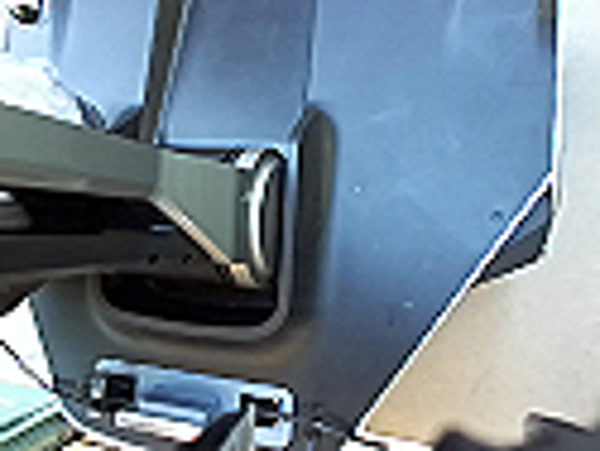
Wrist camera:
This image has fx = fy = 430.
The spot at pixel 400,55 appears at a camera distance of 16.4 in.
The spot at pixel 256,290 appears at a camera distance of 16.9 in.
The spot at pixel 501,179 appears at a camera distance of 14.7 in.
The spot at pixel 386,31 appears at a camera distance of 16.7 in.
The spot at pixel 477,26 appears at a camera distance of 15.6 in.
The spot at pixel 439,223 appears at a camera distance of 15.2 in.
